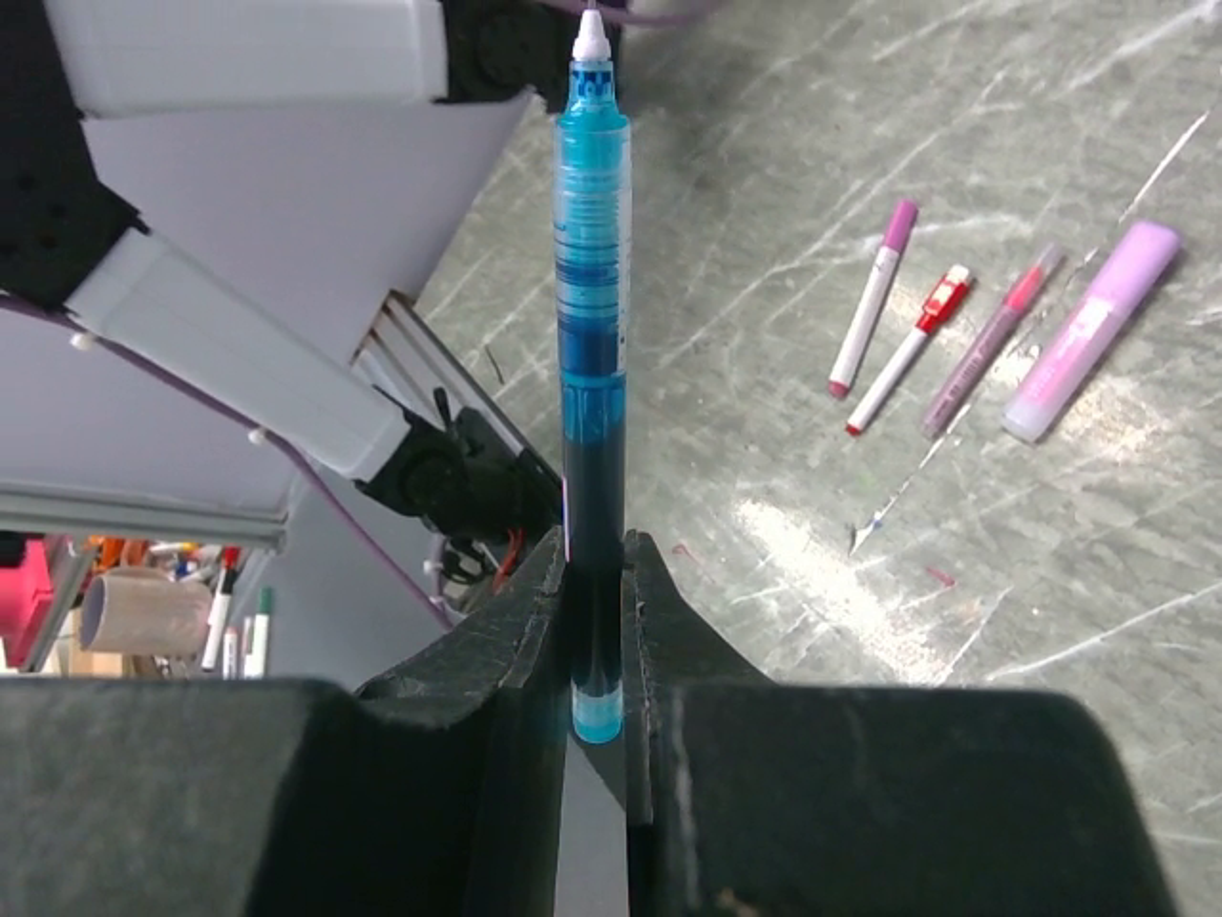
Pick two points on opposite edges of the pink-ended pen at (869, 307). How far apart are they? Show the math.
True size: about 12.6 cm
Edges: (835, 397), (910, 200)
Size in pixels = sqrt((910 - 835)^2 + (397 - 200)^2) = 211 px
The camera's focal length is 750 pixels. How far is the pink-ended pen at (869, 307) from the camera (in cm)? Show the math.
Depth = focal length * true size / size in pixels = 750 * 12.6 / 211 = 44.8 cm
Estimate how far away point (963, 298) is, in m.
0.42
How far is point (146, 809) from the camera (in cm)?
3.1
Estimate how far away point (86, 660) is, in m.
1.03
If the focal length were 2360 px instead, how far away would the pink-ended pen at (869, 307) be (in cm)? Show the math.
Depth = focal length * true size / size in pixels = 2360 * 12.6 / 211 = 140.9 cm
